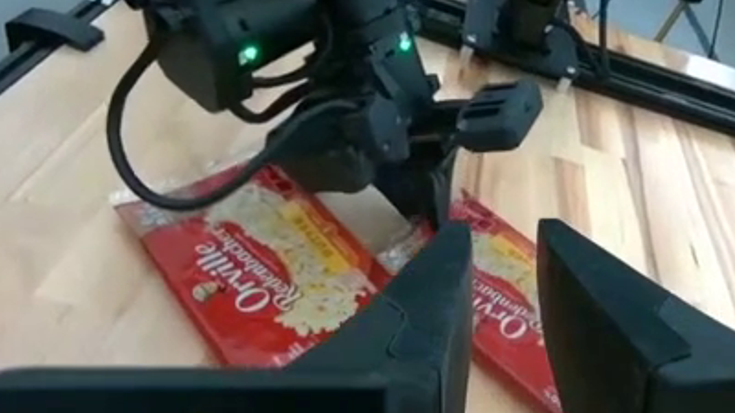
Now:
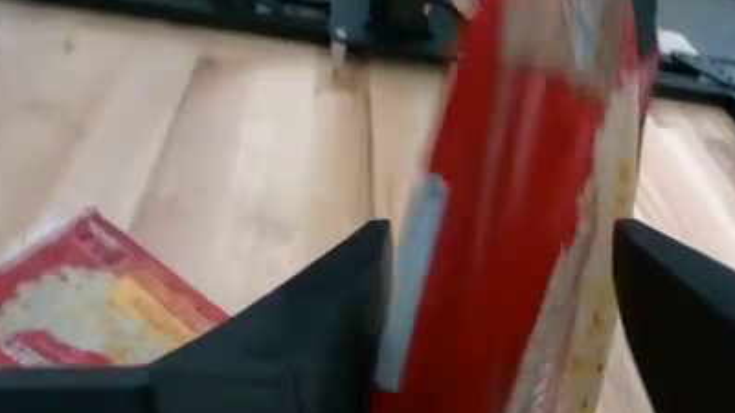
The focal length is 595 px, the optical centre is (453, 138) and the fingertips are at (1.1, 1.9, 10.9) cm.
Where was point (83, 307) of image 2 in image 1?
[263, 214]
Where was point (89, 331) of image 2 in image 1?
[267, 231]
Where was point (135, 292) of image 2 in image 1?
[297, 213]
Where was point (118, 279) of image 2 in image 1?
[286, 202]
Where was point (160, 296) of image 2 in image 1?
[314, 219]
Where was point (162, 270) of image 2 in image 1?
[316, 202]
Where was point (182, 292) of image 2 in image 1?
[329, 220]
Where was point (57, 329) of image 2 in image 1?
[247, 225]
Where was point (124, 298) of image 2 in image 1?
[289, 215]
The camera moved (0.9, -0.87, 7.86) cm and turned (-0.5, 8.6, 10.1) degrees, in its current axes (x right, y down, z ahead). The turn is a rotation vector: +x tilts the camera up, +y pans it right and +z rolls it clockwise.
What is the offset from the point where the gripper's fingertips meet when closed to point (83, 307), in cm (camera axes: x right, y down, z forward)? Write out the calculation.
In image 1: (263, 214)
Lens distortion: small
With the camera's turn undone = (263, 214) rotated by (0.5, -8.6, -10.1) degrees = (177, 255)
Shift in x = 177 - 83 = 94 px
Pixels from centre = 177 - 453 = -276 px
Depth = (focal length * move right - pixels from centre * move ahead) / shift = (595 * 0.9 - (-276) * 7.86) / 94 = (535.5 - (-2169.36)) / 94 = 2704.86 / 94 = 28.8 cm
Right of the camera: about -18.1 cm
Down from the camera: about 8.3 cm
From the fingertips = (right, down, depth) - fingertips = (-18.1, 8.3, 28.8) - (1.1, 1.9, 10.9) = (-19.2, 6.4, 17.9) cm
Between the fingers? no
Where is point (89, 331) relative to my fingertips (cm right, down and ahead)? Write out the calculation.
In image 1: (267, 231)
Lens distortion: small
With the camera's turn undone = (267, 231) rotated by (0.5, -8.6, -10.1) degrees = (185, 272)
Shift in x = 185 - 89 = 96 px
Pixels from centre = 185 - 453 = -268 px
Depth = (focal length * move right - pixels from centre * move ahead) / shift = (595 * 0.9 - (-268) * 7.86) / 96 = (535.5 - (-2106.48)) / 96 = 2641.98 / 96 = 27.5 cm
Right of the camera: about -17.0 cm
Down from the camera: about 9.1 cm
From the fingertips = (right, down, depth) - fingertips = (-17.0, 9.1, 27.5) - (1.1, 1.9, 10.9) = (-18.1, 7.2, 16.6) cm
Between the fingers? no
